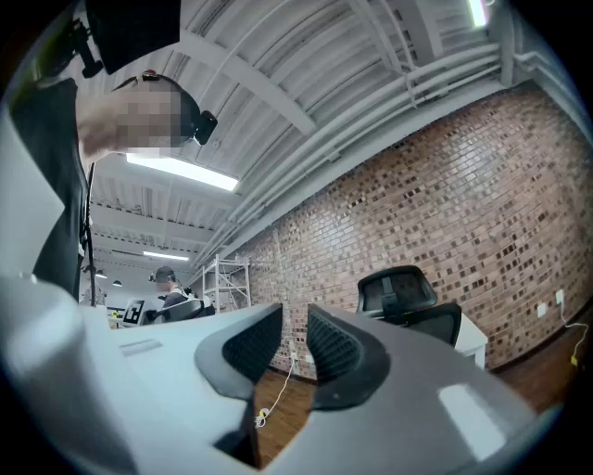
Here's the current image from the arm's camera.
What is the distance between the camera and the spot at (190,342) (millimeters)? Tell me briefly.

Looks like 42 mm.

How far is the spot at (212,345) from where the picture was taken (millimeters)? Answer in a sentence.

It's 45 mm away.

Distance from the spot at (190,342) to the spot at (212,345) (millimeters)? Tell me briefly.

Roughly 10 mm in a straight line.

